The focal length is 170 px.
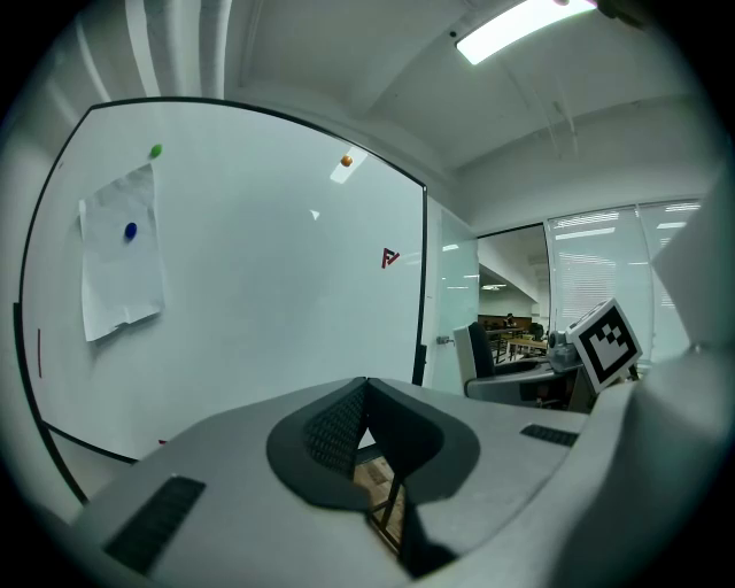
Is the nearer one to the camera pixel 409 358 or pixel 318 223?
pixel 318 223

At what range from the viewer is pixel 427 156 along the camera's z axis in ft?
6.569

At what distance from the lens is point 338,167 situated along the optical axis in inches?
15.38

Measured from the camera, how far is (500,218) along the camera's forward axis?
1905 millimetres

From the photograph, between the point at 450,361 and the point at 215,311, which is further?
the point at 450,361

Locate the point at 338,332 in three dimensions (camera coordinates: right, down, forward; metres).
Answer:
(-0.067, 0.087, 0.389)

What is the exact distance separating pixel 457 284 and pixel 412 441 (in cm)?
216.5

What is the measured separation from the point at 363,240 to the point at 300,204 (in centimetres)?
17.3

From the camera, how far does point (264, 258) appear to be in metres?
0.308

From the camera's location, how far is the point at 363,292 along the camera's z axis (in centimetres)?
42.7

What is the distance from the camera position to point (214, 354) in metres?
0.252

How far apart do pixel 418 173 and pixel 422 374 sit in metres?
2.309

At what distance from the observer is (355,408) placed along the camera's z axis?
0.294 feet

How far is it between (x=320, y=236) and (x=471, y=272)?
7.662ft

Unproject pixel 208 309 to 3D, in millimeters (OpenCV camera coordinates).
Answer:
(-290, 28, 251)

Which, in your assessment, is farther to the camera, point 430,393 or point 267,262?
point 267,262

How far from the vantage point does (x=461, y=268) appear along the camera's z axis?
1.998 meters
